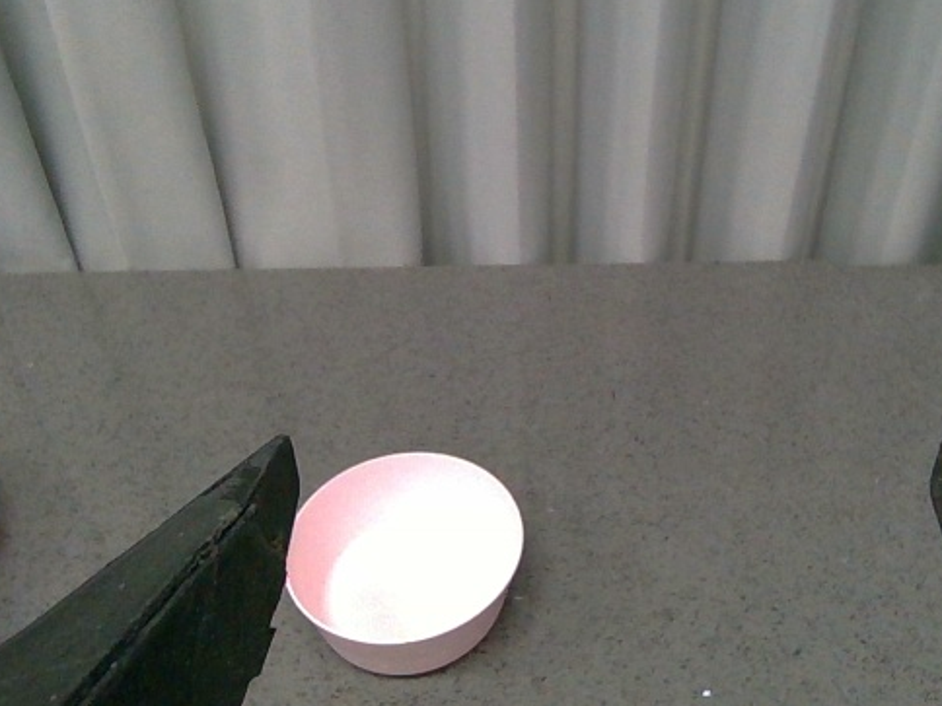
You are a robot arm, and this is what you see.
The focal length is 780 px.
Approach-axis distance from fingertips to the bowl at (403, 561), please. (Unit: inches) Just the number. 8.8
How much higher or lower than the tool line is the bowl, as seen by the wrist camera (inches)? 11.3 down
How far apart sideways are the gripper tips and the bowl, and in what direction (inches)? 3.3 left
